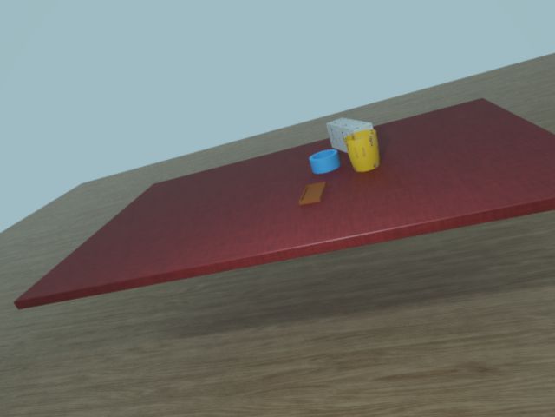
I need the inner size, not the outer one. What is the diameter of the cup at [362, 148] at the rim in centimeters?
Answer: approximately 9.7 cm
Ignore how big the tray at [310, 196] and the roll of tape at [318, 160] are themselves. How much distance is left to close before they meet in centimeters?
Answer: approximately 11.7 cm
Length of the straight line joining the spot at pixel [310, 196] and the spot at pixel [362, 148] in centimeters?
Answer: approximately 21.9 cm
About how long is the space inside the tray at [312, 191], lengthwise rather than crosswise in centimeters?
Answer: approximately 11.5 cm
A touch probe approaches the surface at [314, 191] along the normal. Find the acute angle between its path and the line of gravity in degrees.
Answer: approximately 0°
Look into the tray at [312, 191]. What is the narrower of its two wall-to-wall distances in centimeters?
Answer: approximately 5.7 cm
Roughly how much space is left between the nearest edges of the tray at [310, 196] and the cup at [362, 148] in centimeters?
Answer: approximately 10.9 cm
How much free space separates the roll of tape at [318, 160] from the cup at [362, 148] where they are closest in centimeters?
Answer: approximately 6.5 cm
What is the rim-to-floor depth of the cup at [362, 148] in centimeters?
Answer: approximately 10.1 cm
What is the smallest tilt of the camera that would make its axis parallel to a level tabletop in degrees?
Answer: approximately 21°
